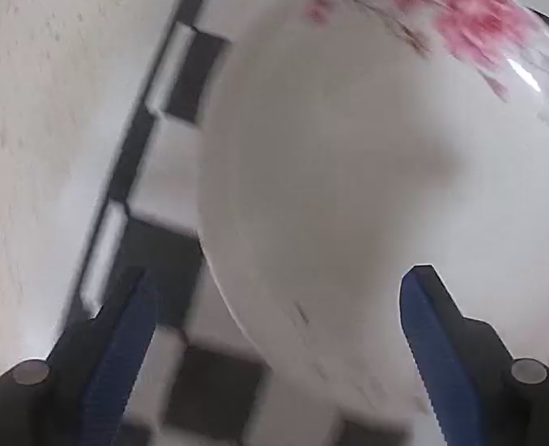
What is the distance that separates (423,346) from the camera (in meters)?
0.10

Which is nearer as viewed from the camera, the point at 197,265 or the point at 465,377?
the point at 465,377

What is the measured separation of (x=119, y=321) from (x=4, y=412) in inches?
1.26

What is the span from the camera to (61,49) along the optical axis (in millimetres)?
204

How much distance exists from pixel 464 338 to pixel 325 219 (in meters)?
0.14

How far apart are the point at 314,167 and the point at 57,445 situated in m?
0.17

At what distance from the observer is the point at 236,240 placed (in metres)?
0.21

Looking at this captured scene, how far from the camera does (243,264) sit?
209 millimetres

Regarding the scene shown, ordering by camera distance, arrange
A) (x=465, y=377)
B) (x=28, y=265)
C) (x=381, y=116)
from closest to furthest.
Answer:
(x=465, y=377) < (x=28, y=265) < (x=381, y=116)

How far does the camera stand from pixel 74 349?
0.09 meters

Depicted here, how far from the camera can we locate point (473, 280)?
23.2 centimetres

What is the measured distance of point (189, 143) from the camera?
8.37 inches

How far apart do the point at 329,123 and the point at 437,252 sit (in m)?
0.08

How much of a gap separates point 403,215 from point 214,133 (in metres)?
0.10

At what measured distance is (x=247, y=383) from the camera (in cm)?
21.1

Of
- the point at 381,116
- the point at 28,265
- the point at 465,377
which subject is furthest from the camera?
the point at 381,116

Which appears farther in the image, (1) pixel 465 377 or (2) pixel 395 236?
(2) pixel 395 236

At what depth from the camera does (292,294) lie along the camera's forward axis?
0.22 meters

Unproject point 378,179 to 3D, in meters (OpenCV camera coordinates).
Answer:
(0.048, -0.020, 0.227)

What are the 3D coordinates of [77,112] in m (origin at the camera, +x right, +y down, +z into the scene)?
(-0.087, -0.047, 0.204)

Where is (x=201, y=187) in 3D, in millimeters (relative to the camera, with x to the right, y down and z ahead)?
(-29, -14, 200)

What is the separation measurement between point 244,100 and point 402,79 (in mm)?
82
